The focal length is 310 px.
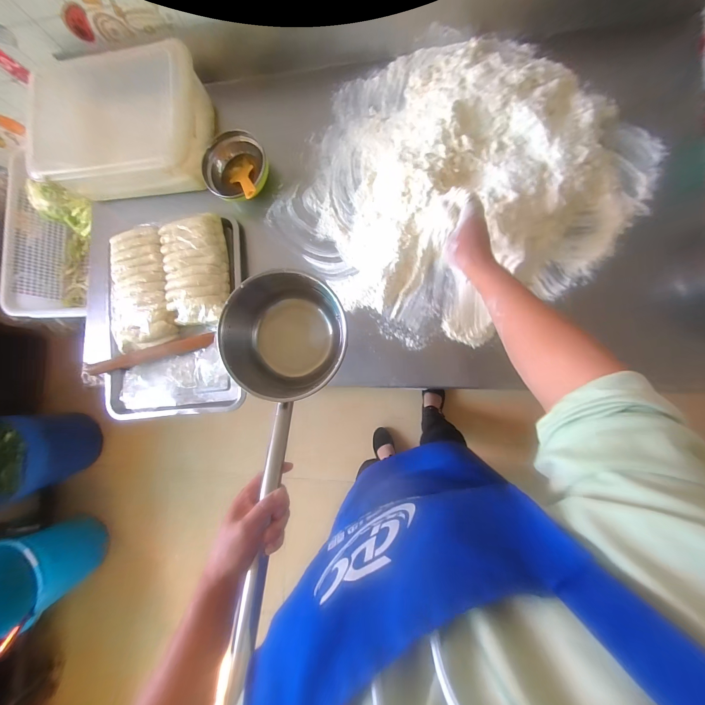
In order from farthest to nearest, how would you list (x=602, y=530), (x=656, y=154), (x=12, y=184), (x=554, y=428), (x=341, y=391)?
(x=341, y=391) > (x=12, y=184) > (x=656, y=154) > (x=554, y=428) > (x=602, y=530)

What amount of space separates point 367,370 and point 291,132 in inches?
21.10

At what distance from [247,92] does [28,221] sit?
829 millimetres

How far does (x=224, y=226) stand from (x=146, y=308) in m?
0.242

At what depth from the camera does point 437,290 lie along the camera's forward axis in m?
0.603

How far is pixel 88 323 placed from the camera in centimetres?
74.0

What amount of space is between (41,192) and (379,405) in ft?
4.392

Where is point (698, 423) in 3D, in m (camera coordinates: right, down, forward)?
(1.973, 0.406, 1.756)

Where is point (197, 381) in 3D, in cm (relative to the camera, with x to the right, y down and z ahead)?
(-32.9, 6.2, 65.3)

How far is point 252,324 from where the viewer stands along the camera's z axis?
0.480 meters

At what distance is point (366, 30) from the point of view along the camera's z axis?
0.611m

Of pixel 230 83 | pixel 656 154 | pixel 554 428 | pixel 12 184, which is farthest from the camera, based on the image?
pixel 12 184

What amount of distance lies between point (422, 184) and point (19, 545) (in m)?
2.006

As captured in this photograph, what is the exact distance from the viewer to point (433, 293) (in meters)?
0.606

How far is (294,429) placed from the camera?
1.299m

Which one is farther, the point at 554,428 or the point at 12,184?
the point at 12,184

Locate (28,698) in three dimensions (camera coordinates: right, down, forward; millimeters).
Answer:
(-1516, 1617, 1441)

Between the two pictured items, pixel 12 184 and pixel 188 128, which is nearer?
pixel 188 128

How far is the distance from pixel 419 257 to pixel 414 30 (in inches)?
17.71

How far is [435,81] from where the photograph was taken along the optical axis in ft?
1.961

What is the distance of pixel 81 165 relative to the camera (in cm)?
60.4

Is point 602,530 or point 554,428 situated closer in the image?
point 602,530

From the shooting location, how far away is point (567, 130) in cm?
54.1
